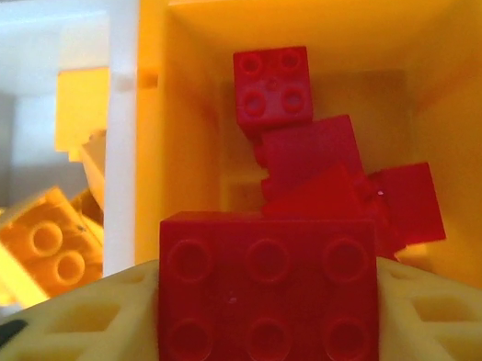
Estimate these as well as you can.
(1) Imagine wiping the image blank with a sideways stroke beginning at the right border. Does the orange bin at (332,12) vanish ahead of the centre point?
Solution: yes
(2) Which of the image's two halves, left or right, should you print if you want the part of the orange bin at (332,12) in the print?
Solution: right
